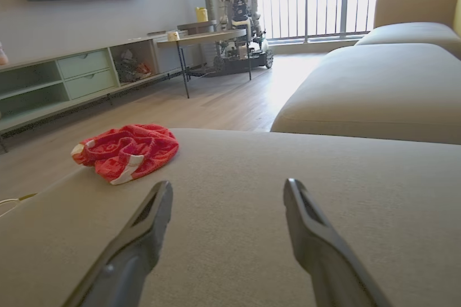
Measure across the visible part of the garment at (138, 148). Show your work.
Real size ≈ 14.3 cm
Opposite edges: (92, 166), (172, 135)
Size in the image = √((172 - 92)² + (166 - 135)²) = 86 px
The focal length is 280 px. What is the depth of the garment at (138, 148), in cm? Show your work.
Distance = focal length · real size / size in the image = 280 · 14.3 / 86 = 46.6 cm
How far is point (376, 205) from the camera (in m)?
0.299
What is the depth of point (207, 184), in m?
0.388
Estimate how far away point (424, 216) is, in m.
0.274
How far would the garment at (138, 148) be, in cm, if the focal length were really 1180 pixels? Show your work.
Distance = focal length · real size / size in the image = 1180 · 14.3 / 86 = 196.2 cm
